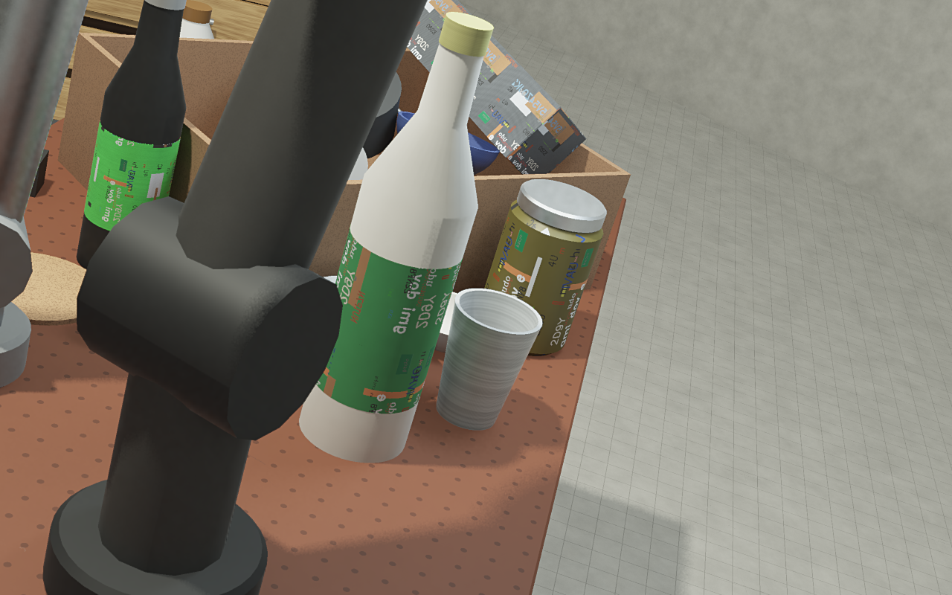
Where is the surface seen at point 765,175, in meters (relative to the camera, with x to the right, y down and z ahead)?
(0.857, -0.362, 4.049)

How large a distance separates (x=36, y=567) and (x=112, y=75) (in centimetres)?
51.1

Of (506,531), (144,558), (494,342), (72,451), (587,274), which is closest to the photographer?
(144,558)

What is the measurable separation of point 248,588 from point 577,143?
25.37 inches

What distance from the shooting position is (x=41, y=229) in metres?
1.09

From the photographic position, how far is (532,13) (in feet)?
15.57

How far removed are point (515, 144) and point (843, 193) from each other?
309.5 centimetres

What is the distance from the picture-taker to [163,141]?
3.322 feet

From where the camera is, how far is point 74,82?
1.18 m

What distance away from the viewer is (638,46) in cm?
453.7

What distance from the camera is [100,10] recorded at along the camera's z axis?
2.38 metres

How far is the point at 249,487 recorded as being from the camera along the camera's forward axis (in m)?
0.86

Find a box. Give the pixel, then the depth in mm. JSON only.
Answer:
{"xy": [505, 100], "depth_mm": 1237}

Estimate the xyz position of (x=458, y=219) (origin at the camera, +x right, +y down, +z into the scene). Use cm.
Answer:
(-1.1, -4.9, 85.6)

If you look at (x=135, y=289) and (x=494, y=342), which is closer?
(x=135, y=289)

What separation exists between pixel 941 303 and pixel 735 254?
566 millimetres

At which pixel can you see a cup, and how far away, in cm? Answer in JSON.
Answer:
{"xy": [483, 355], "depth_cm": 96.8}

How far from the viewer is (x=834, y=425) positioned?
104.87 inches

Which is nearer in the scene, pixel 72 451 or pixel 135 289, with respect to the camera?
pixel 135 289
